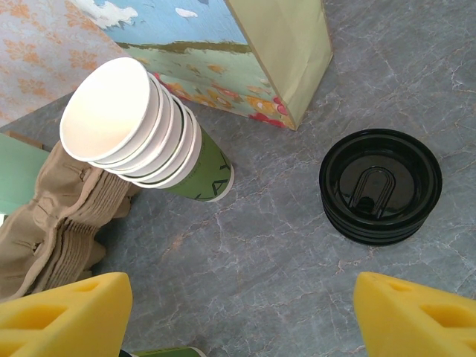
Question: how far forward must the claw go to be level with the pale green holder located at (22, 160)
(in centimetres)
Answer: 28.2cm.

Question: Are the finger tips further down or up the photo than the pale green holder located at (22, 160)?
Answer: Down.

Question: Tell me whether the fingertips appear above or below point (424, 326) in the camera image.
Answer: Above.

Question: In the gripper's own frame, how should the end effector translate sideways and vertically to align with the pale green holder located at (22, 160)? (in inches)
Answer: 11.4in to the left, then 2.9in down.

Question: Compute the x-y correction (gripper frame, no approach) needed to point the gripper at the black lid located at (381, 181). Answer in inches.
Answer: 4.7in to the right, then 1.5in down.

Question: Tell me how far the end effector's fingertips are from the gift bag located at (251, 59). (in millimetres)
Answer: 189mm.

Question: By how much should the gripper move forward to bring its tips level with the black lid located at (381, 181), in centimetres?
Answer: 14.9cm.

